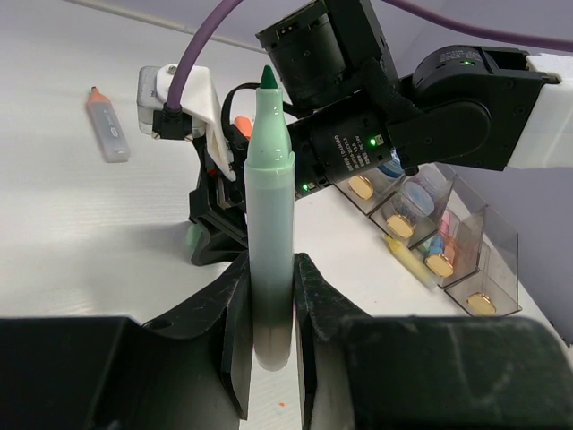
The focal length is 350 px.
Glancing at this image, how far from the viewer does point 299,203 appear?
46.4 centimetres

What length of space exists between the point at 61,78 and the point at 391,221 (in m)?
0.44

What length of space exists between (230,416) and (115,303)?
0.808 ft

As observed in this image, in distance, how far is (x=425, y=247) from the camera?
510 mm

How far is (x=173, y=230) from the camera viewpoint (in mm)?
343

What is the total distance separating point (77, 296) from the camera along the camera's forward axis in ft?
0.88

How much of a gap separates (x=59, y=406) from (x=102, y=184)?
344mm

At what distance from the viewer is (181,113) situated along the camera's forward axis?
0.21 meters

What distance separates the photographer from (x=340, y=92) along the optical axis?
0.22 m

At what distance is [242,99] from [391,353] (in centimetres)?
54.5

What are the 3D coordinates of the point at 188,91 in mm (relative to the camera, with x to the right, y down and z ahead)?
(-61, -78, 211)

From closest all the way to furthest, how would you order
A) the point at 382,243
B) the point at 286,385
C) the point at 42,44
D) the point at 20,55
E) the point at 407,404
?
1. the point at 407,404
2. the point at 286,385
3. the point at 20,55
4. the point at 42,44
5. the point at 382,243

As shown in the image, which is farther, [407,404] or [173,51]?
[173,51]

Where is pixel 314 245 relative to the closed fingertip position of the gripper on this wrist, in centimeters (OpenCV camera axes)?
(3.8, 1.4, 28.5)

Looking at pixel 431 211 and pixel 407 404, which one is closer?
pixel 407 404

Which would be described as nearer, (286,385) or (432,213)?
(286,385)

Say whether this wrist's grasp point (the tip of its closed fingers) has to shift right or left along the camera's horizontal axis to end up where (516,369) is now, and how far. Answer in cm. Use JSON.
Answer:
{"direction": "right", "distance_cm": 2.7}

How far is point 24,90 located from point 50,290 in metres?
0.22

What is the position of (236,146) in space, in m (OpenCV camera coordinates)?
(-0.038, -0.054, 0.257)

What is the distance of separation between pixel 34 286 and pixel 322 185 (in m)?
0.23

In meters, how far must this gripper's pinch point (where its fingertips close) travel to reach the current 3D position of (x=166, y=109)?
0.11

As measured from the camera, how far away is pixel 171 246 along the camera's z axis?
33.2 cm

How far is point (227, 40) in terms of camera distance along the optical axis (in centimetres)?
63.7

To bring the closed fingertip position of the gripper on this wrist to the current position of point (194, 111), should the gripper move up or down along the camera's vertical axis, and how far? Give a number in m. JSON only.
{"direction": "up", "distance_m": 0.081}

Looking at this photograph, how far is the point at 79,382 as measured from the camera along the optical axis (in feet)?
0.10

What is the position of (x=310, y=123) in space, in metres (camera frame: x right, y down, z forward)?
(0.015, -0.067, 0.241)

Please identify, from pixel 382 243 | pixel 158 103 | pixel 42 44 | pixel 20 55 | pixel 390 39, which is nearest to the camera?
pixel 158 103
